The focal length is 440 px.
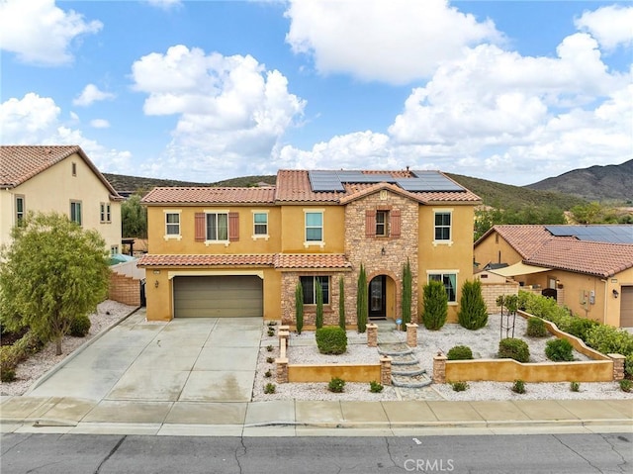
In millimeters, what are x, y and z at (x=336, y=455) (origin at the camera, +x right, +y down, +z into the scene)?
(458, 4934, 10023)

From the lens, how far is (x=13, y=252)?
15.0 metres

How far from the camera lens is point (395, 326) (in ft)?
65.3

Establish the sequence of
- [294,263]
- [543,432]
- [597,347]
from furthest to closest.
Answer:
[294,263], [597,347], [543,432]

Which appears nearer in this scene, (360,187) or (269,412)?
(269,412)

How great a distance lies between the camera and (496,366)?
1420 centimetres

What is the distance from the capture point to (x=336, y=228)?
67.7 feet

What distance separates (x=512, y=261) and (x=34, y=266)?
27.2 meters

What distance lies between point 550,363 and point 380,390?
572 centimetres

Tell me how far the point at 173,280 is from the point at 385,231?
1057cm

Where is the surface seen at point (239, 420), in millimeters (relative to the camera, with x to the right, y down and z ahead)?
(-2004, 4783, 11609)

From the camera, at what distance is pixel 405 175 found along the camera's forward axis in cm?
2402

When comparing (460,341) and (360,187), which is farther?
(360,187)

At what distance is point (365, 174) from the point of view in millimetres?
23797

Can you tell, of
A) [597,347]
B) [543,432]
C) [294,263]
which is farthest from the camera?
[294,263]

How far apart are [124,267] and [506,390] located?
21.0 metres

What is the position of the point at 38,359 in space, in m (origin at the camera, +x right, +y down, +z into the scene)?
(-9.60, 4.23, 15.32)

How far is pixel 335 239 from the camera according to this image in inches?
814

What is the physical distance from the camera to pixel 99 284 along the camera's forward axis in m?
15.9

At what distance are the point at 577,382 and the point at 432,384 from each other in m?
4.59

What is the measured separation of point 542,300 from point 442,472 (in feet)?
48.3

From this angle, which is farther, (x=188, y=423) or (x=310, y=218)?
(x=310, y=218)

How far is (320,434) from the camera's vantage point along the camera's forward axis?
10977 mm
